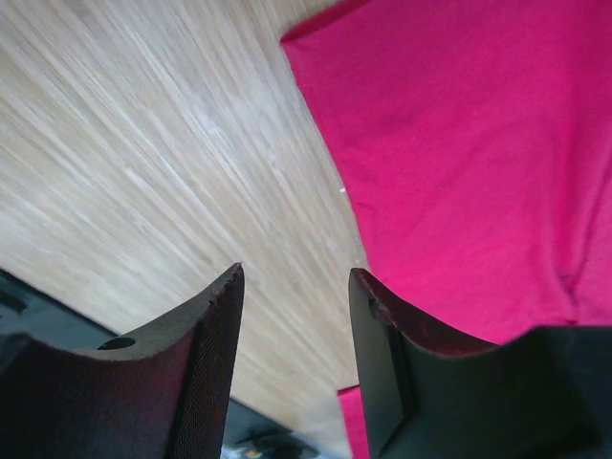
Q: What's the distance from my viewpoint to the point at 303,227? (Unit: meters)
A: about 0.235 m
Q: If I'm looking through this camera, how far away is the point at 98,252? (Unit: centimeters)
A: about 23.1 cm
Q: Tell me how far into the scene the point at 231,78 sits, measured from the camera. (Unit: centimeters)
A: about 16.1 cm
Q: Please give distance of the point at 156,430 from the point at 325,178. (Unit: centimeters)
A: about 16.2 cm
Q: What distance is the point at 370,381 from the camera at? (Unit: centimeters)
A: about 10.8 cm
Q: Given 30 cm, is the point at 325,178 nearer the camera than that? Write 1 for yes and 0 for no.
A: 1
